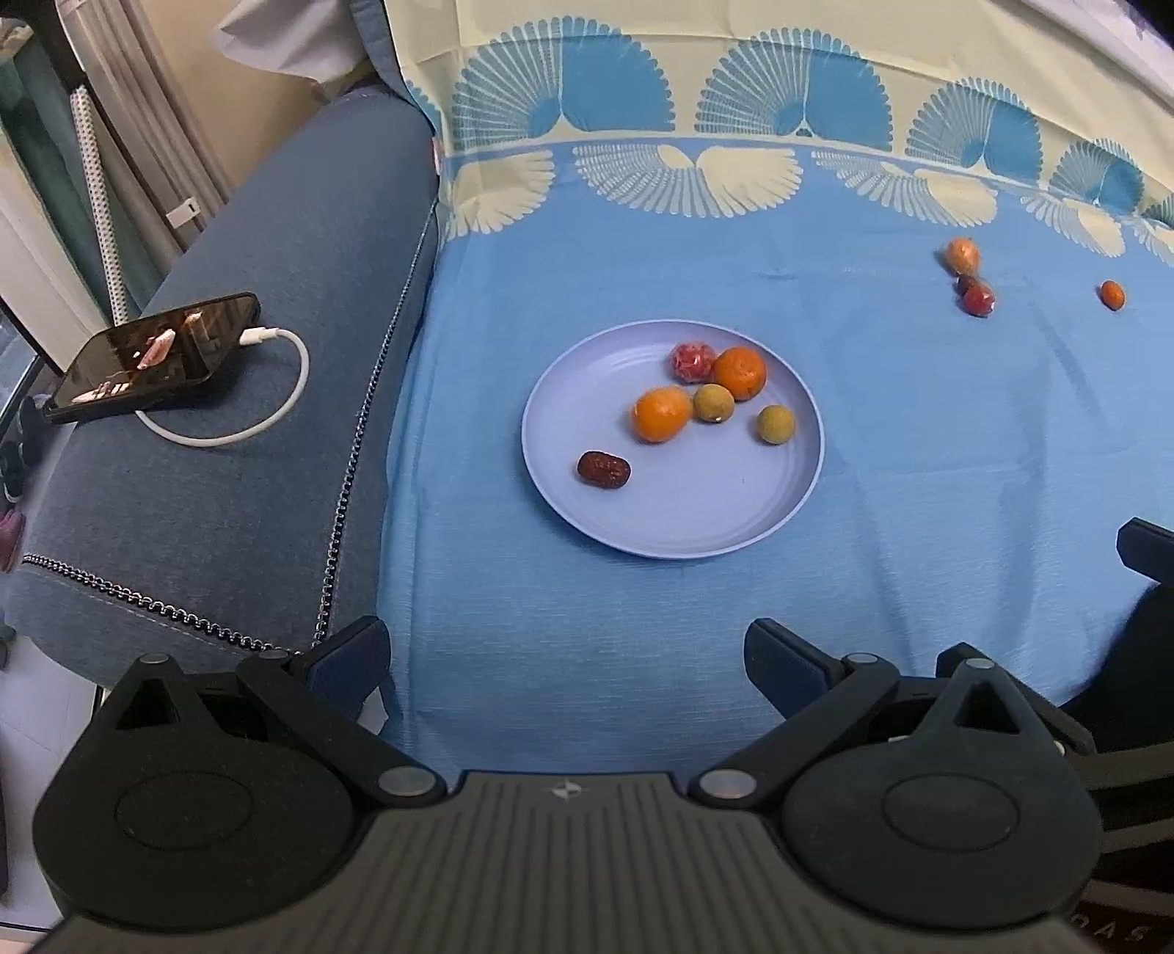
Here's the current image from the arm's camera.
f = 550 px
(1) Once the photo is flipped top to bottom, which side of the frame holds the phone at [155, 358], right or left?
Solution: left
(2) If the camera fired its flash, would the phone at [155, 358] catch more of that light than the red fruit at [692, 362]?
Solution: yes
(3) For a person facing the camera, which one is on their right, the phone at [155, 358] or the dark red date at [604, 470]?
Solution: the phone
